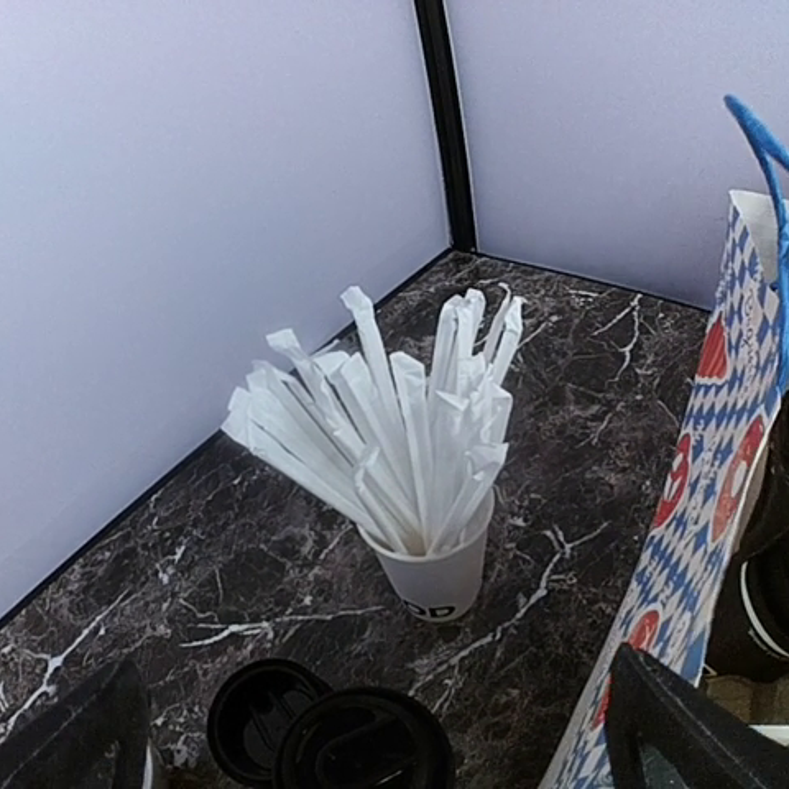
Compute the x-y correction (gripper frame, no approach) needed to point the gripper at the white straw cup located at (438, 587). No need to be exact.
Right: 4 centimeters and down: 17 centimeters.
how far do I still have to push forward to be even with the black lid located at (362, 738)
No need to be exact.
About 8 centimeters.
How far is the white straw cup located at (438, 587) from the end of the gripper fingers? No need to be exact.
About 27 centimeters.
